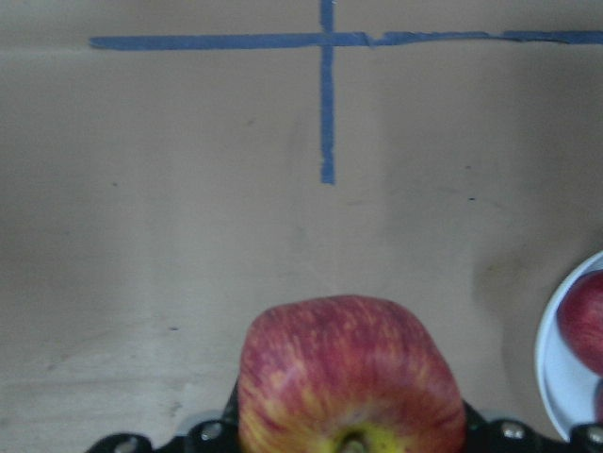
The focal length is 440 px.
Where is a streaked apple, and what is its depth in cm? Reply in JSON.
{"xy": [344, 375], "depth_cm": 10.5}
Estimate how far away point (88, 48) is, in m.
0.302
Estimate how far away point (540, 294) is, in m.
0.340
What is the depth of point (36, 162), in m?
0.306
